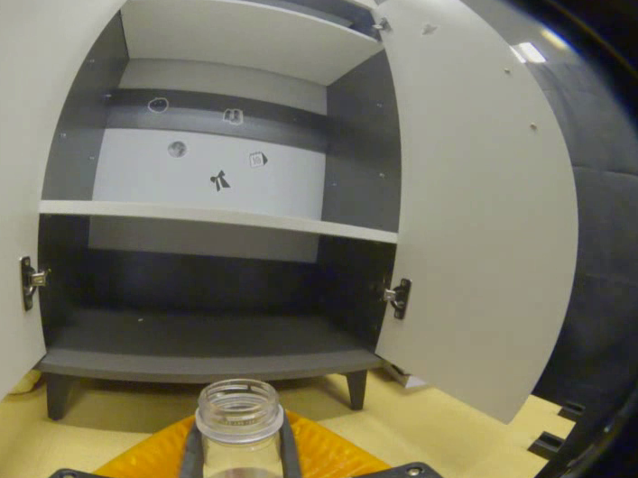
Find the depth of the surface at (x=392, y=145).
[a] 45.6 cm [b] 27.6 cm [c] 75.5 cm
[a] 45.6 cm
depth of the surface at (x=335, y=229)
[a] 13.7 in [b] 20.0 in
[a] 13.7 in
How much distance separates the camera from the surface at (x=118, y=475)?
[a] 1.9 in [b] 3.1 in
[a] 1.9 in
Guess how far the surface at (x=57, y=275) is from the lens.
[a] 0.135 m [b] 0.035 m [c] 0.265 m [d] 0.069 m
[c] 0.265 m
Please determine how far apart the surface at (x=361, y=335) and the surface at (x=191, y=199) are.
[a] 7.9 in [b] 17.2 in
[b] 17.2 in
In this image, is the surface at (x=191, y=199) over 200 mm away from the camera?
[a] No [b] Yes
[b] Yes
